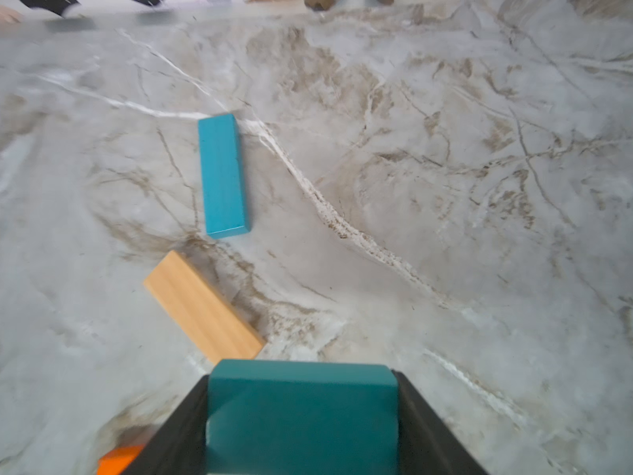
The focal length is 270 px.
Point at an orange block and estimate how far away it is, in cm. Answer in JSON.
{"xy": [225, 337], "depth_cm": 17.1}
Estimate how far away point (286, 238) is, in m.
0.198
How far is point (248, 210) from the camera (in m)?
0.205
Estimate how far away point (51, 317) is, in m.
0.194
